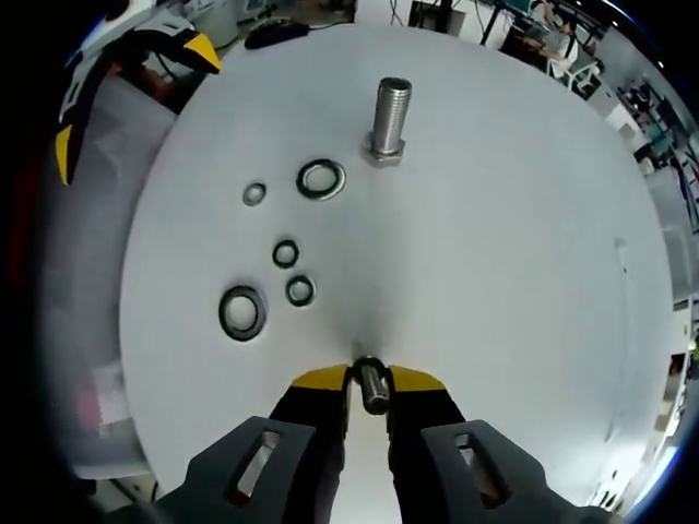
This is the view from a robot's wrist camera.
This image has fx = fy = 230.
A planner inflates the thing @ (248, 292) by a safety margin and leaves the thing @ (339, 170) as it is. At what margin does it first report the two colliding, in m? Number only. 0.070
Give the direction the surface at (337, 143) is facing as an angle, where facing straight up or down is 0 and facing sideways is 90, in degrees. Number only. 0
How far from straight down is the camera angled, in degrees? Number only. 14
